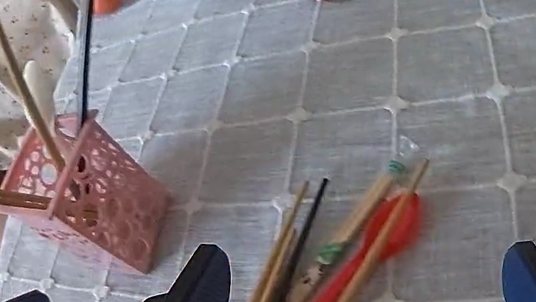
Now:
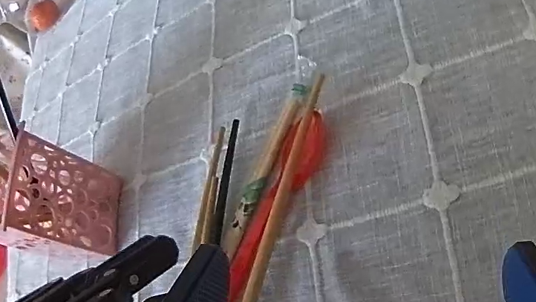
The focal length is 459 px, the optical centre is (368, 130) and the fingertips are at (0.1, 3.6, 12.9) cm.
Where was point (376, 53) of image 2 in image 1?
[475, 152]
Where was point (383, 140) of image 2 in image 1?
[473, 235]
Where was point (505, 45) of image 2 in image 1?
out of view
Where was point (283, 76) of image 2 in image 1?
[378, 149]
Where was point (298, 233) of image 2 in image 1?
out of view
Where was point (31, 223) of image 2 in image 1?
[76, 217]
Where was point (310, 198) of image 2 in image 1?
[392, 274]
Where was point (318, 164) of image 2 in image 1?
[406, 243]
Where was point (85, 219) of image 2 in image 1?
[128, 229]
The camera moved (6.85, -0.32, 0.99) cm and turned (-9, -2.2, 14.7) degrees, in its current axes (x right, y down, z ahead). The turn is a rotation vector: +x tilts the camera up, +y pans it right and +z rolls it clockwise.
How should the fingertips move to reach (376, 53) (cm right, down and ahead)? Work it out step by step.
Match in image 1: (475, 152)
Lens distortion: small
Corrected for the turn = (475, 152) rotated by (9, 2.2, -14.7) degrees = (488, 50)
Disparity in x = 488 − 376 = 112 px
Pixels from centre = 488 − 368 = 120 px
Depth = (focal length × move right − pixels from centre × move ahead) / disparity = (459 × 6.85 − 120 × 0.99) / 112 = (3144.15 − 118.8) / 112 = 3025.35 / 112 = 27.0 cm
Right of the camera = (x − centre x) × depth / focal length = (376 − 368) × 27.0 / 459 = 0.5 cm
Down from the camera = (y − centre y) × depth / focal length = (53 − 130) × 27.0 / 459 = -4.5 cm
Offset = (right, down, depth) − fingertips = (0.5, -4.5, 27.0) − (0.1, 3.6, 12.9) = (0.4, -8.1, 14.1) cm
Between the fingers? no
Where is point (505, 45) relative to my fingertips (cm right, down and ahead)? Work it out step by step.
Match in image 1: out of view, so can't triangulate
Estimated depth ≈ 23.0 cm
Right of the camera ≈ 7.2 cm
Down from the camera ≈ -4.5 cm
Offset = (right, down, depth) − fingertips = (7.2, -4.5, 23.0) − (0.1, 3.6, 12.9) = (7.1, -8.1, 10.1) cm
Between the fingers? no
